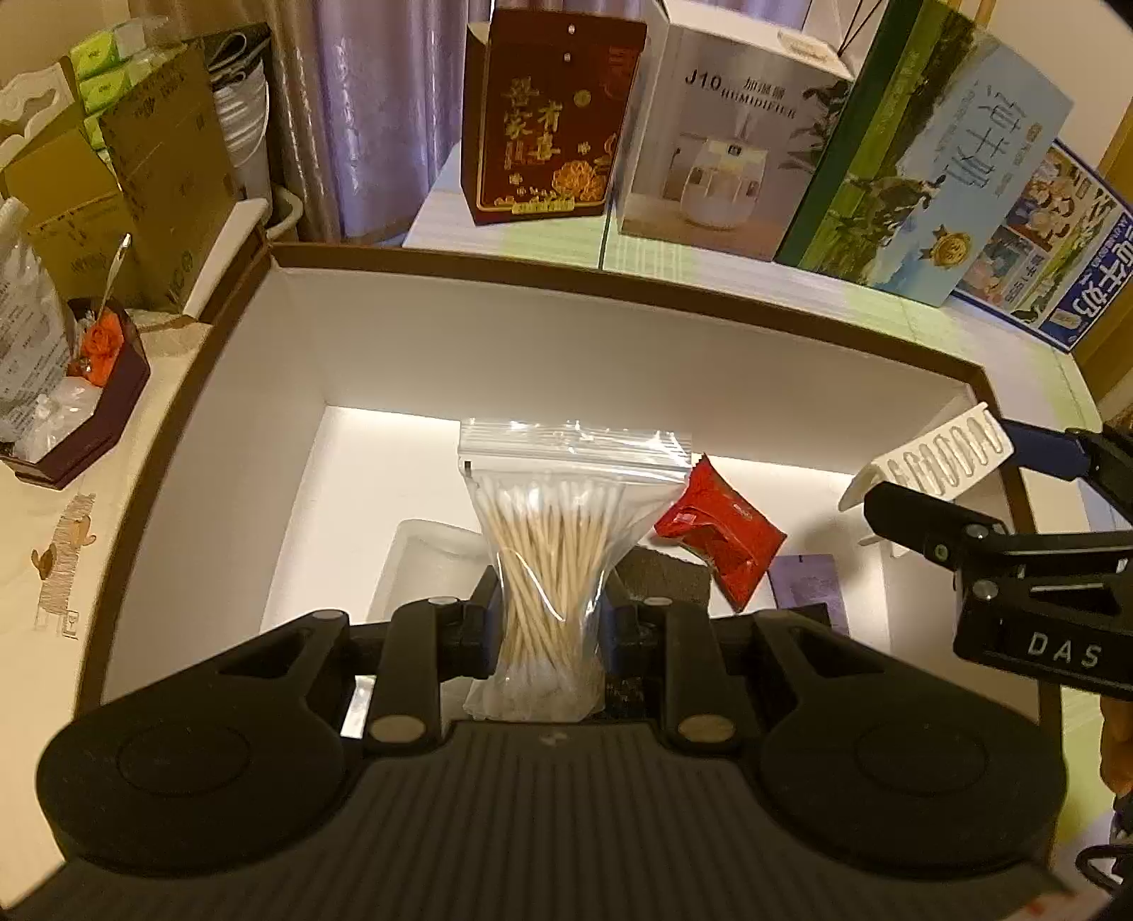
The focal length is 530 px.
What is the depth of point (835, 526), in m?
0.279
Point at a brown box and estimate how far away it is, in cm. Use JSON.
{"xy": [549, 81], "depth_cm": 28.9}
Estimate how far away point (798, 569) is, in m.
0.261
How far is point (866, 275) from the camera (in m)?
0.398
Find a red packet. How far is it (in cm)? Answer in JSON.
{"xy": [709, 519], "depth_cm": 24.5}
